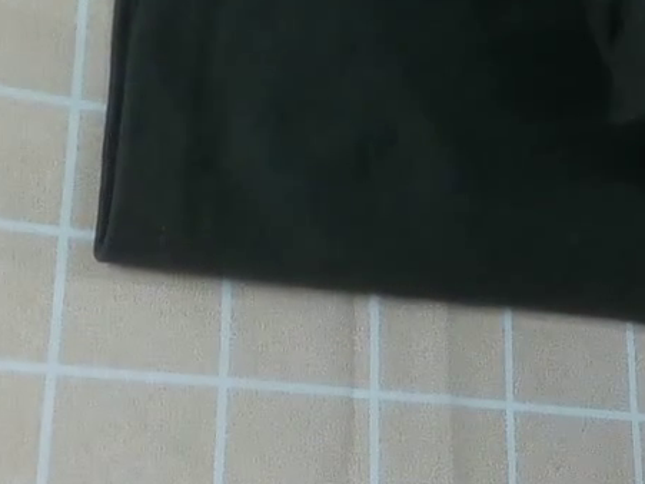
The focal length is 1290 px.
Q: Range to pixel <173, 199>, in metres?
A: 0.386m.
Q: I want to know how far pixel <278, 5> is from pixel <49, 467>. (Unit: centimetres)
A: 16.1cm.
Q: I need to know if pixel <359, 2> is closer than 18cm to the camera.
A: No.
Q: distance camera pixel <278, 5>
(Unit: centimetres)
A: 41.9cm.
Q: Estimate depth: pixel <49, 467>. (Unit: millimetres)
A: 356mm.
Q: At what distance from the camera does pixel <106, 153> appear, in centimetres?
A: 38.5cm.
